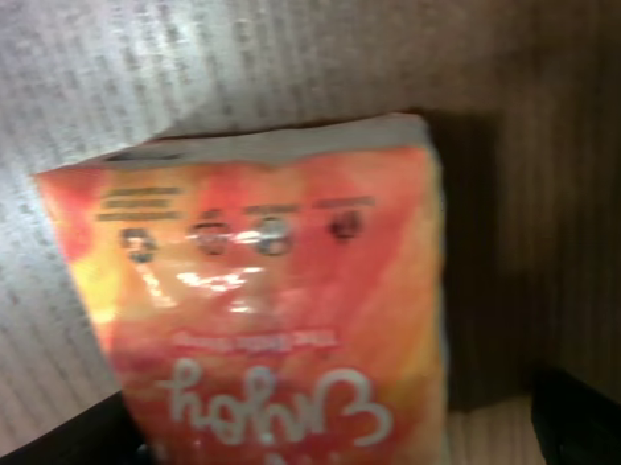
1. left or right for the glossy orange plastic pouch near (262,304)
Left, that's it.
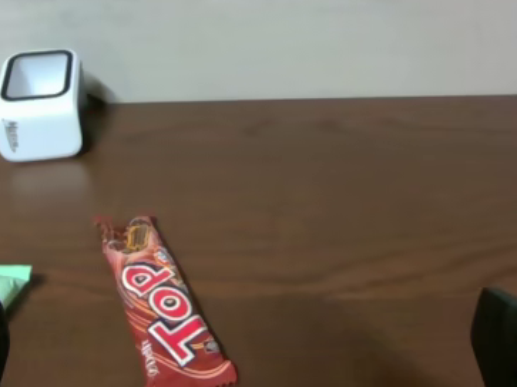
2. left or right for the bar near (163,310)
Left, that's it.
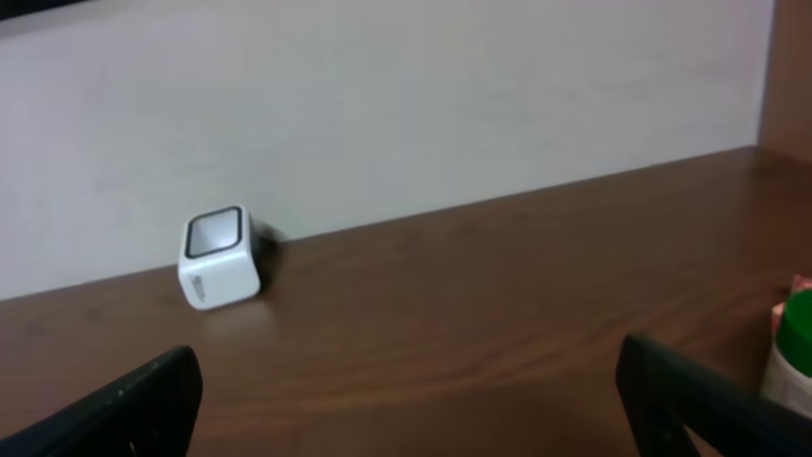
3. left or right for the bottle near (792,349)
Right, that's it.
